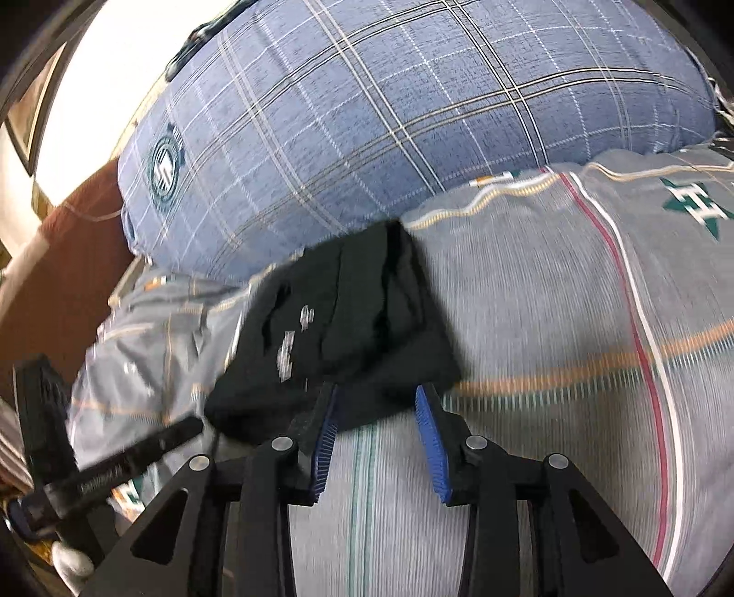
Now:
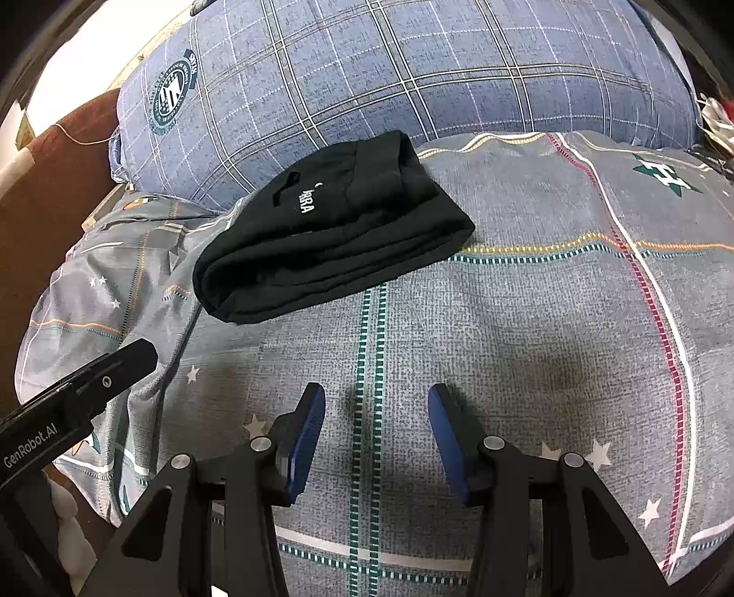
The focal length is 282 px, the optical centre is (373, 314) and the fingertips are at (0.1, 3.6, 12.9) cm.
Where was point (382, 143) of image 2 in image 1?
[365, 244]
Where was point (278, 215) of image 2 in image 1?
[262, 373]
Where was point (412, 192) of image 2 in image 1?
[391, 336]
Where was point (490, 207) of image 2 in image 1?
[491, 317]
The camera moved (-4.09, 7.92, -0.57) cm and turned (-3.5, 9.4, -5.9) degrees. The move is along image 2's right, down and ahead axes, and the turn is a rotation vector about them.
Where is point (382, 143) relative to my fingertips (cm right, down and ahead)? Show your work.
Match in image 1: (365, 244)
Lens distortion: too large to triangulate
Depth ~ 21.2 cm
Right of the camera ~ 0.8 cm
Down from the camera ~ -14.8 cm
Offset = (right, down, depth) - fingertips = (0.8, -14.8, 21.2) - (0.1, 3.6, 12.9) = (0.7, -18.4, 8.3) cm
Between the fingers? no
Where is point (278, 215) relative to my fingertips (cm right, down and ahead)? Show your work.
Match in image 1: (262, 373)
Lens distortion: too large to triangulate
Depth ~ 15.9 cm
Right of the camera ~ -5.8 cm
Down from the camera ~ -6.0 cm
Offset = (right, down, depth) - fingertips = (-5.8, -6.0, 15.9) - (0.1, 3.6, 12.9) = (-5.9, -9.6, 3.0) cm
Between the fingers? no
